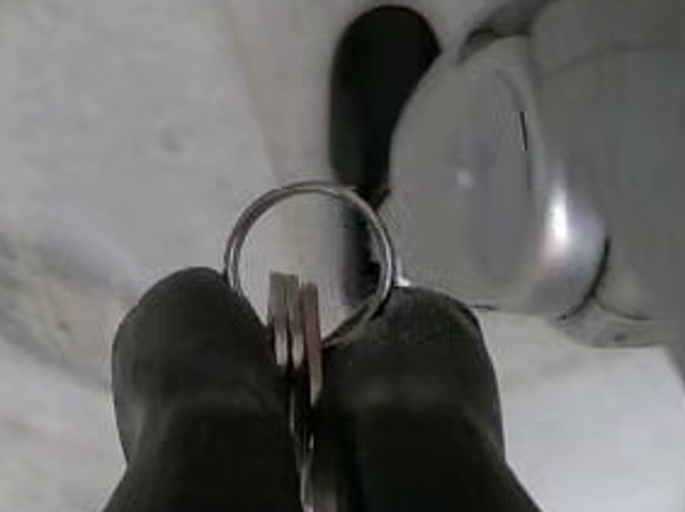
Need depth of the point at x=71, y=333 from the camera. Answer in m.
About 0.589m from the camera.
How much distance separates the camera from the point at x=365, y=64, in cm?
Somewhere near 56.4cm.
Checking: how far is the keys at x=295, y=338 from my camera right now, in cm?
Somewhere near 9.3cm.
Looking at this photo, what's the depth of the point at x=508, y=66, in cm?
I'd estimate 26.0cm.
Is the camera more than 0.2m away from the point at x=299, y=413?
no
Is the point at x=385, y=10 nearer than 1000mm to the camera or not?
yes
